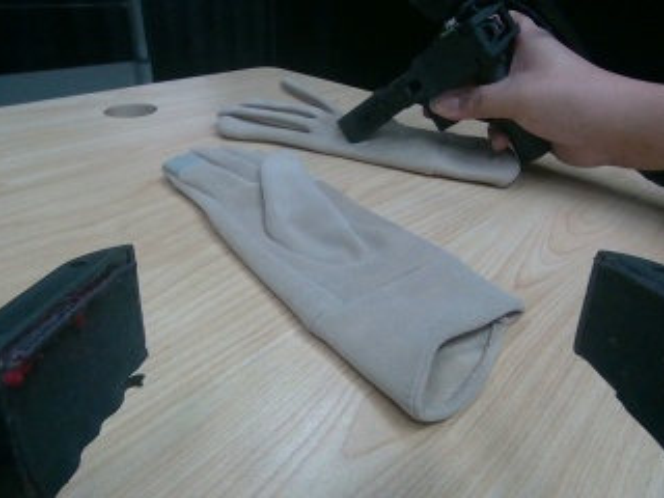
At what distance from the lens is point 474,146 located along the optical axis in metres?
0.364

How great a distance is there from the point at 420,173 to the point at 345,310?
6.81 inches

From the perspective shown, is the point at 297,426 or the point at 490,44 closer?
the point at 297,426

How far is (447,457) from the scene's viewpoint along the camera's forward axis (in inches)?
5.71

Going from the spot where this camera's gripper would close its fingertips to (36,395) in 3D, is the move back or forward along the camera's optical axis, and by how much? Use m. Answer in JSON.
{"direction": "back", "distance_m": 0.055}

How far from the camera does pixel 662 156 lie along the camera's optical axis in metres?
0.281

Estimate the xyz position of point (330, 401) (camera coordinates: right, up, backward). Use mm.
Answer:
(-1, -54, -161)

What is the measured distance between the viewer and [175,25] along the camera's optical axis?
1185 millimetres

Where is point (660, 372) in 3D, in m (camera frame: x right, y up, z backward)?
(0.055, -0.021, -0.077)

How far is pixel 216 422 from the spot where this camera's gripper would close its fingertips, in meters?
0.077

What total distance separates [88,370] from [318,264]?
0.163 m

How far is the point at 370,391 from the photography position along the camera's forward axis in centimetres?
16.6

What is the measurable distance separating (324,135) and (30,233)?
220mm

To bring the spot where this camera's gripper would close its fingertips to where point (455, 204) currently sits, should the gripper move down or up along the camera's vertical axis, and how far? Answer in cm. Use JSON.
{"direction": "up", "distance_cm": 3.7}

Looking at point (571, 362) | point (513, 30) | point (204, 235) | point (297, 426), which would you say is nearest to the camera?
point (297, 426)

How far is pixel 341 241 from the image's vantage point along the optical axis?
0.240 m

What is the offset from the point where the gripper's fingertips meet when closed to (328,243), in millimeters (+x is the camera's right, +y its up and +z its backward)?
(-8, 10, -126)

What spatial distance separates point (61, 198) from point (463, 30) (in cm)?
27.3

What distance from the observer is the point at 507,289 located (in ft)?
0.734

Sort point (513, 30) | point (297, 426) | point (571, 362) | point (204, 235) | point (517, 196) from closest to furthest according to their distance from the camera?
point (297, 426), point (571, 362), point (204, 235), point (513, 30), point (517, 196)

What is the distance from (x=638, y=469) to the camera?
14.6 centimetres

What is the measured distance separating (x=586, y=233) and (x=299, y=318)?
7.48 inches

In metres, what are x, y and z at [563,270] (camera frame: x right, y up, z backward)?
(0.122, -0.012, -0.241)

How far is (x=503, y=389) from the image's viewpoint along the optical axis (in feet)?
0.560

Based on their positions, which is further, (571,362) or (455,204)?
(455,204)

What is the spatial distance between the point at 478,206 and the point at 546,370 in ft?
0.464
